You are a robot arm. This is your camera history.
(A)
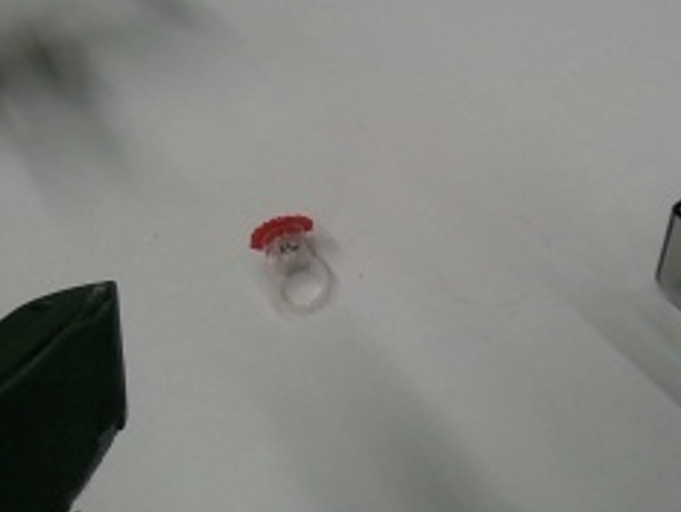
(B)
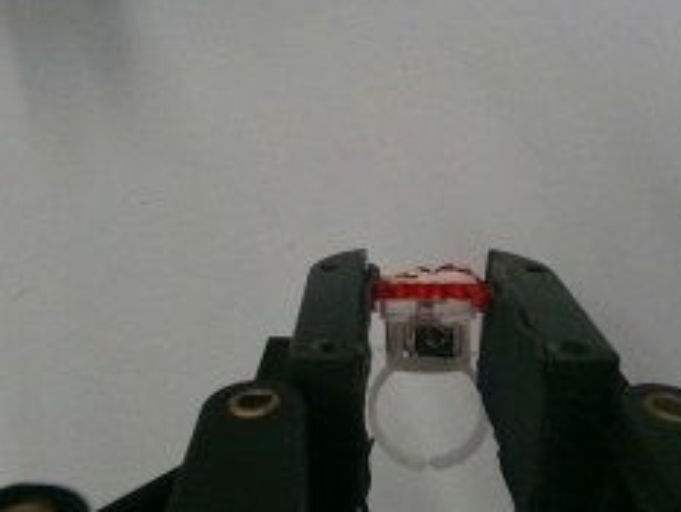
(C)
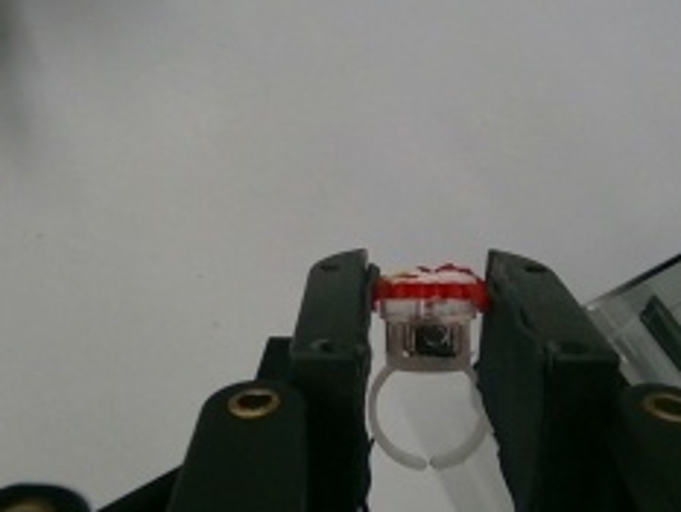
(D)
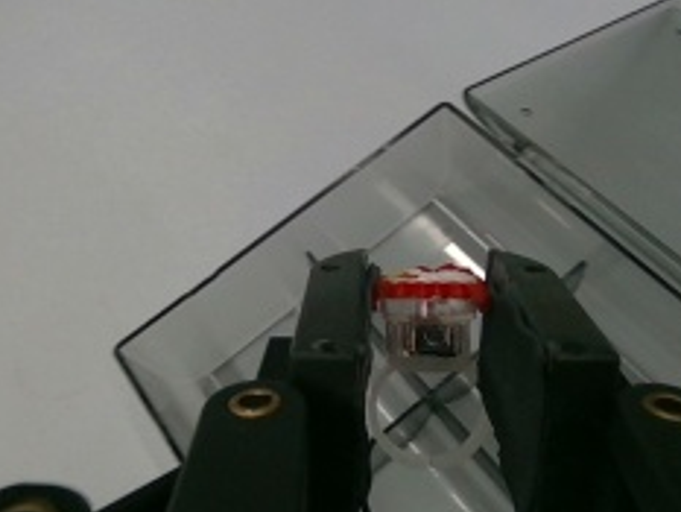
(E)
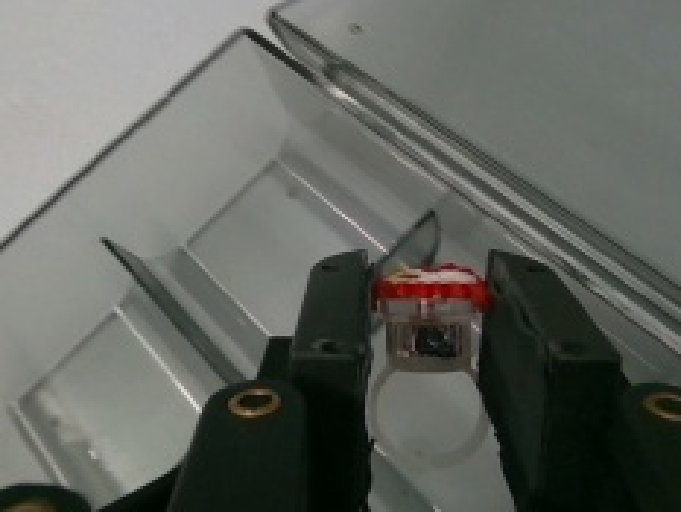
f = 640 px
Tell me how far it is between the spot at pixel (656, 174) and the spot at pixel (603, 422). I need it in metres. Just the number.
0.105

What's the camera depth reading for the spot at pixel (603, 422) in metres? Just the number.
0.069

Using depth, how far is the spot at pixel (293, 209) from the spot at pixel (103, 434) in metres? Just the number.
0.078

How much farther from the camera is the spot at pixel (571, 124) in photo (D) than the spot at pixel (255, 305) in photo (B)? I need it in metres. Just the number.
0.044

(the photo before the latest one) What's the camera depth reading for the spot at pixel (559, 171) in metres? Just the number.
0.184

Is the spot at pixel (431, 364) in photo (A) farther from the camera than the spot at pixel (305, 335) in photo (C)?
Yes

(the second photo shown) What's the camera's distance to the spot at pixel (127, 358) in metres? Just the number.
0.186

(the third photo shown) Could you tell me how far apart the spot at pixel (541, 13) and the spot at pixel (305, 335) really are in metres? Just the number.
0.240

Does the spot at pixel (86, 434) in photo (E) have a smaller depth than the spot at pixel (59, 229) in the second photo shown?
Yes

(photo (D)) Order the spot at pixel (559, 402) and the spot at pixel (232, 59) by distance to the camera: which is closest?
spot at pixel (559, 402)

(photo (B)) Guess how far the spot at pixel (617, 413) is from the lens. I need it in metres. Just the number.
0.067

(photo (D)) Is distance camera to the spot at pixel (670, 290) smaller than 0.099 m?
No

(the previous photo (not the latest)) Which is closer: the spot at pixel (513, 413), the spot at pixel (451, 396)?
spot at pixel (513, 413)

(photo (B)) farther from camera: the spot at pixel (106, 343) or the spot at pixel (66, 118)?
spot at pixel (66, 118)

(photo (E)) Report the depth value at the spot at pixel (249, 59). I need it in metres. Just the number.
0.156

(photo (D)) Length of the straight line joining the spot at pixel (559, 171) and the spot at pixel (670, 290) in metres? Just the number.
0.050

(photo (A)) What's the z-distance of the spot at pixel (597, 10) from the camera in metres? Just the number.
0.283

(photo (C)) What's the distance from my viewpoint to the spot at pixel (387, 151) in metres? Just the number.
0.252

